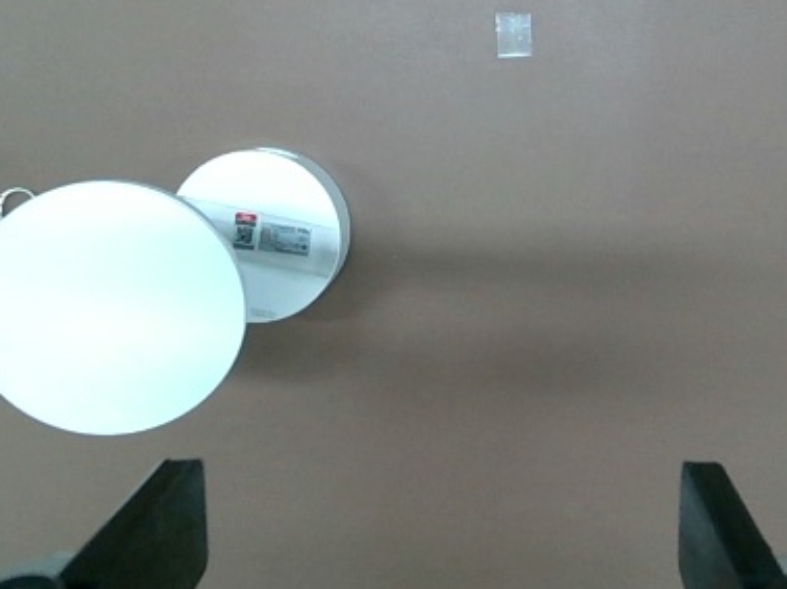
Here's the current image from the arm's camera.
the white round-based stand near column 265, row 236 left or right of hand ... left
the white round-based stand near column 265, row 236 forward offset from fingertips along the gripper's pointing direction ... 0.38 metres
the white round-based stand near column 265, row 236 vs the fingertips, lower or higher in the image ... higher
